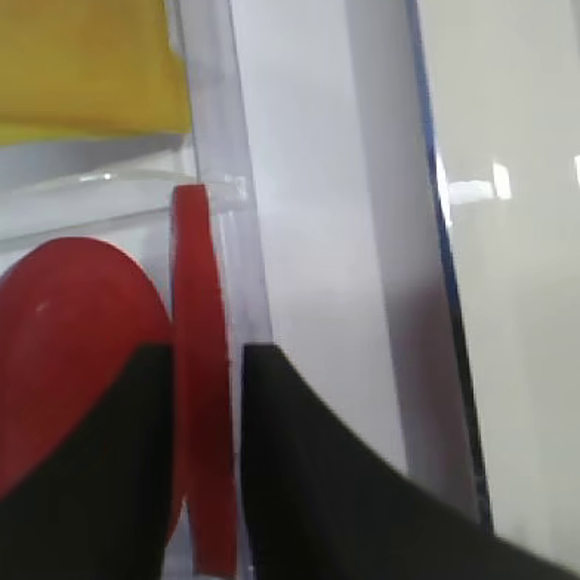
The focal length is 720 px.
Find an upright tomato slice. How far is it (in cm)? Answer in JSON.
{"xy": [206, 352], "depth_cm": 11.4}
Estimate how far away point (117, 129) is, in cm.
18.7
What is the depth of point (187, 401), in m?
0.110
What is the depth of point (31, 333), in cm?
15.5
